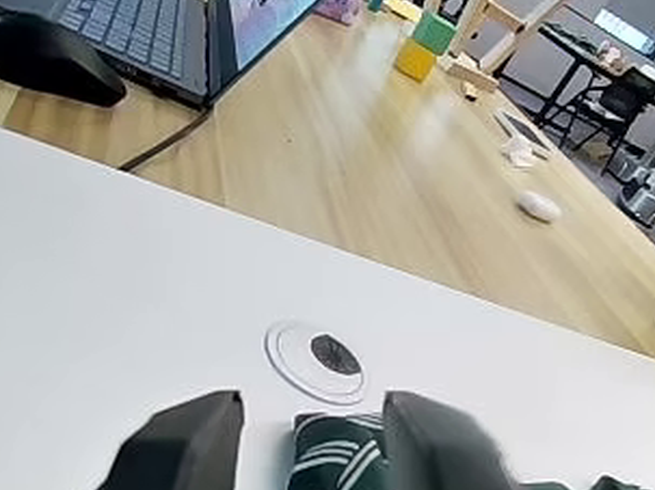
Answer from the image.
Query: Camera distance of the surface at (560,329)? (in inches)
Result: Approximately 20 in.
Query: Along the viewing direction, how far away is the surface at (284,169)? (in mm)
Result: Maybe 518 mm.
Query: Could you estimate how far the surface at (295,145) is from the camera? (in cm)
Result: I'd say 57 cm.
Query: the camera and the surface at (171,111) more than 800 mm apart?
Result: no
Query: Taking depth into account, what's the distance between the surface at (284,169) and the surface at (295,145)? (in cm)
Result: About 6 cm, straight-line.
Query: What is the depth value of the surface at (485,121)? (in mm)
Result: The surface at (485,121) sits about 1038 mm away.
